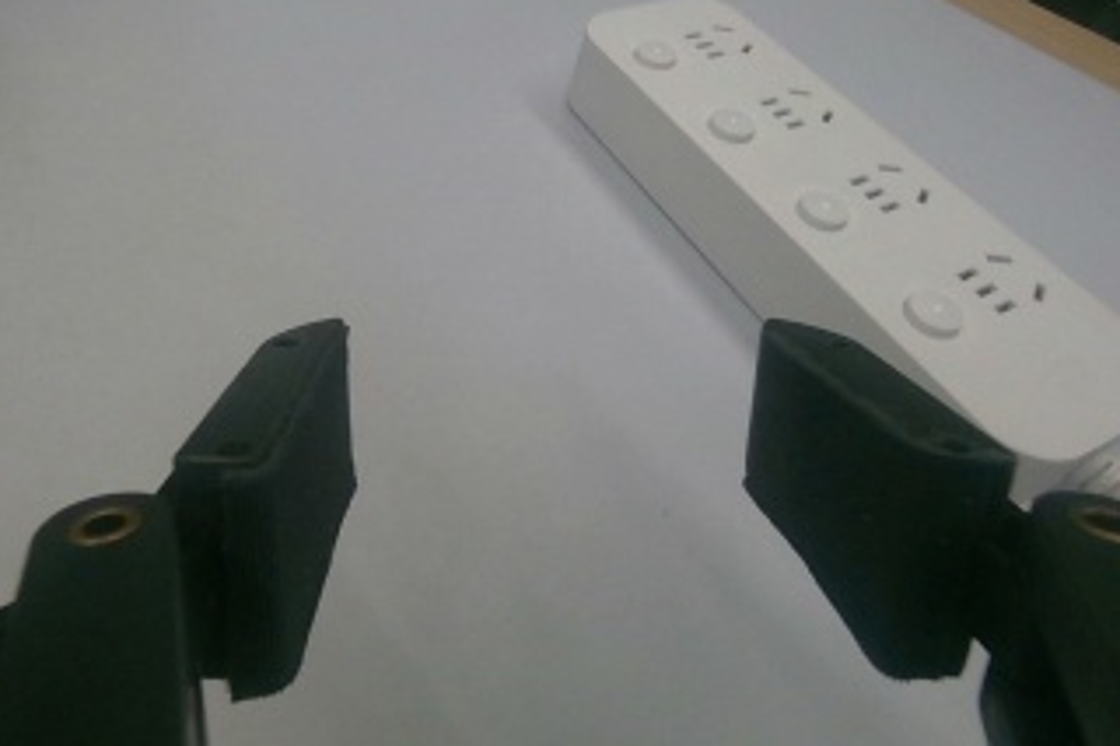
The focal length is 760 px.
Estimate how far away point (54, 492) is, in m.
0.177
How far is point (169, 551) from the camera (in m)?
0.063
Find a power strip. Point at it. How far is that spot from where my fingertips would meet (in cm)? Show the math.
Where the fingertips would meet: at (528, 369), depth ≈ 11.2 cm
Power strip: at (852, 246), depth ≈ 21.1 cm
Ahead = object depth − fingertip depth = 21.1 − 11.2 = 9.9 cm
Right of the fingertips ≈ 9.8 cm
Down from the fingertips ≈ -2.8 cm
Straight-line distance = √(ahead² + right² + down²) = √(9.9² + 9.8² + (-2.8)²) = 14.2 cm
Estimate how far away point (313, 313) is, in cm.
21.8
